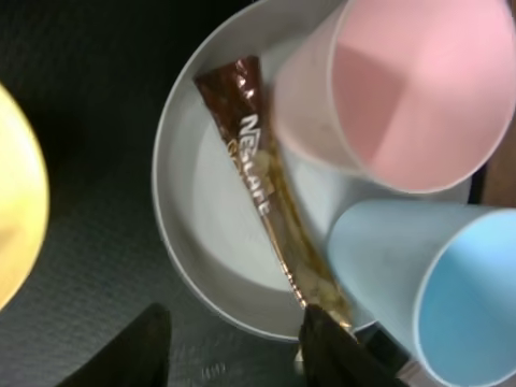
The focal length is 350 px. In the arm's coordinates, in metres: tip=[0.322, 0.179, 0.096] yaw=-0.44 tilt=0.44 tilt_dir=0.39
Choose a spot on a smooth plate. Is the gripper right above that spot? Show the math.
Smooth plate: at (204, 232)
Where the gripper would land: (180, 239)
Gap right in the picture ~ 0.014 m
Gap up in the picture ~ 0.002 m
Picture right, in the arm's axes = (cos(yaw), sin(yaw)) = (cos(-0.44), sin(-0.44)) = (0.905, -0.426)
Picture up, in the arm's axes = (-sin(yaw), cos(yaw)) = (0.426, 0.905)
Move = gap right * picture right + gap up * picture up = 0.014 * (0.905, -0.426) + 0.002 * (0.426, 0.905) = (0.014, -0.004) m
New position = tip + move = (0.322, 0.179) + (0.014, -0.004) = (0.336, 0.175) m
Length of the move = sqrt(0.014**2 + (-0.004)**2) = 0.015 m
Lined up (within 0.02 m)? 0.015 < 0.02, so yes
